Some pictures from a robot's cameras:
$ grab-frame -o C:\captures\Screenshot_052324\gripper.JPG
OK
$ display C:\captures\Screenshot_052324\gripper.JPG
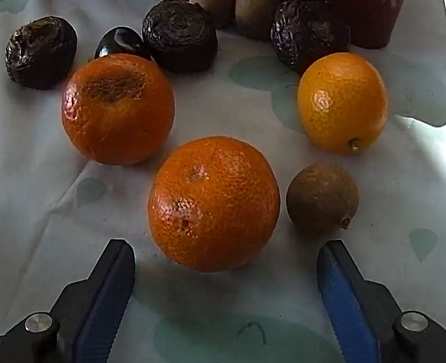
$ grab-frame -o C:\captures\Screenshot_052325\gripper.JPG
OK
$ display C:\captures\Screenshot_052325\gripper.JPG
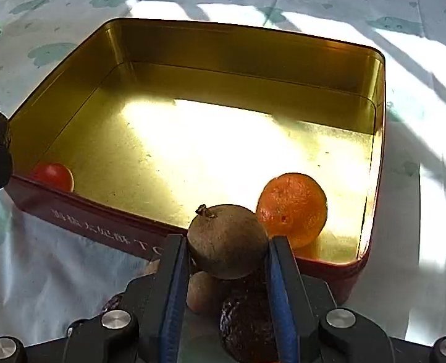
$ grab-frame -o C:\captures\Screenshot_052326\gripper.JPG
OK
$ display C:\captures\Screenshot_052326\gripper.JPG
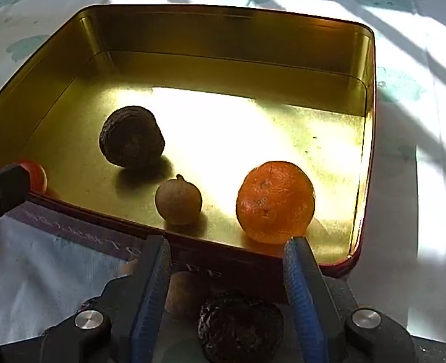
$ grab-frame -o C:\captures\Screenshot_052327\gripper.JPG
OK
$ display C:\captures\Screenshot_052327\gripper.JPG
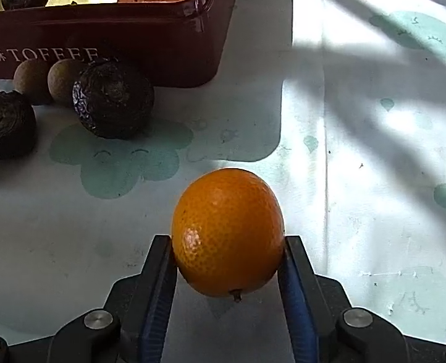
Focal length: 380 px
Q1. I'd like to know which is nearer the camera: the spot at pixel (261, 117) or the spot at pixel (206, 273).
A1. The closer one is the spot at pixel (206, 273).

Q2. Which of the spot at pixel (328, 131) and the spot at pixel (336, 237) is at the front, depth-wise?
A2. It's the spot at pixel (336, 237).

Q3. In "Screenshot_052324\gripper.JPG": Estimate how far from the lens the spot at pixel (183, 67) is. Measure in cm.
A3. 15.9cm.

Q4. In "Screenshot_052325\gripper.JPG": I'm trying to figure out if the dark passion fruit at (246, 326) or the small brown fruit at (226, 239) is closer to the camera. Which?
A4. Closer: the small brown fruit

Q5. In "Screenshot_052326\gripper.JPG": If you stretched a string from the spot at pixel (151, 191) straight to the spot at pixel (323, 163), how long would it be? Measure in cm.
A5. They're about 10.4cm apart.

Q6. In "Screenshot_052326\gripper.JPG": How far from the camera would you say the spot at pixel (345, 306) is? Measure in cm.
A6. I'd estimate 8.2cm.

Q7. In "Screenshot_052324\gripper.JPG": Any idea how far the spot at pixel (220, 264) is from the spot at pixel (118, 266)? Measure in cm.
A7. roughly 2.9cm

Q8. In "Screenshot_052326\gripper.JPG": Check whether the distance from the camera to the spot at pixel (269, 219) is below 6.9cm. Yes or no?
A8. no

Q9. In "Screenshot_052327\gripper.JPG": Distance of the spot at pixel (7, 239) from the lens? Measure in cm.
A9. About 15.1cm from the camera.

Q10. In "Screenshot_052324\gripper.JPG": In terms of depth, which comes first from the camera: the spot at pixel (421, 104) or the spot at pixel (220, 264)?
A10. That would be the spot at pixel (220, 264).

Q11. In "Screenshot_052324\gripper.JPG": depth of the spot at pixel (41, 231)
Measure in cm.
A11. Estimated at 12.9cm.

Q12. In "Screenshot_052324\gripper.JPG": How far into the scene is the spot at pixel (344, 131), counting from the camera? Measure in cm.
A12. Approximately 12.8cm.

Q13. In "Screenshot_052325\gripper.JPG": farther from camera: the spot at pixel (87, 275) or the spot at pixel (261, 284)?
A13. I'd go with the spot at pixel (87, 275).

